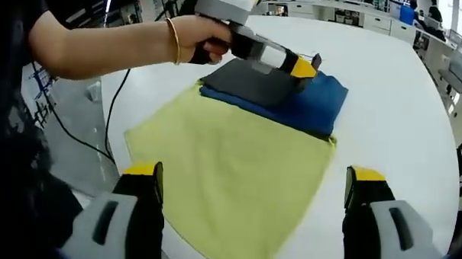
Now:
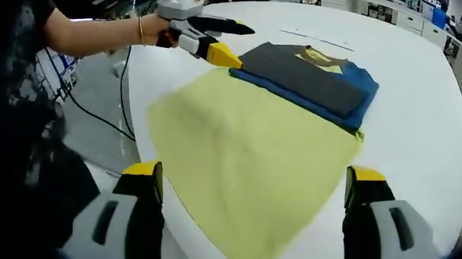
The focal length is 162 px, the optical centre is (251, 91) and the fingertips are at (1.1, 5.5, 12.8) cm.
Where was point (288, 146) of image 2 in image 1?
[263, 160]
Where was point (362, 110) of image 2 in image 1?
[333, 116]
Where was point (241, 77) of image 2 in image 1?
[212, 96]
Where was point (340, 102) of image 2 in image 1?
[311, 111]
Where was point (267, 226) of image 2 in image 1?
[254, 237]
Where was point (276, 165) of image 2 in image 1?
[255, 179]
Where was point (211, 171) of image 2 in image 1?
[193, 188]
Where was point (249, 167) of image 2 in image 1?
[229, 181]
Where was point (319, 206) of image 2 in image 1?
[301, 215]
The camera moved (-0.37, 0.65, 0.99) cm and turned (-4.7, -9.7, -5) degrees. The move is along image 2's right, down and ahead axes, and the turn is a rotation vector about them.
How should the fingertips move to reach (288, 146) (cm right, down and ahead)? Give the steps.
Same point in image 1: (263, 160)
Lens distortion: small
Without the rotation = (263, 160) rotated by (4.7, 9.7, 5) degrees = (285, 148)
Shift in x = 285 - 288 = -3 px, too small to triangulate
Depth by eye ≈ 21.1 cm
Right of the camera ≈ 5.1 cm
Down from the camera ≈ 7.6 cm
Offset = (right, down, depth) - fingertips = (5.1, 7.6, 21.1) - (1.1, 5.5, 12.8) = (4.0, 2.1, 8.3) cm
Would the fingertips close on that exact spot? no
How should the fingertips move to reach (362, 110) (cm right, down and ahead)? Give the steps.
Same point in image 1: (333, 116)
Lens distortion: too large to triangulate
Depth by eye ≈ 22.1 cm
Right of the camera ≈ 18.3 cm
Down from the camera ≈ 3.2 cm
Offset = (right, down, depth) - fingertips = (18.3, 3.2, 22.1) - (1.1, 5.5, 12.8) = (17.2, -2.3, 9.3) cm
Would the fingertips close on that exact spot? no
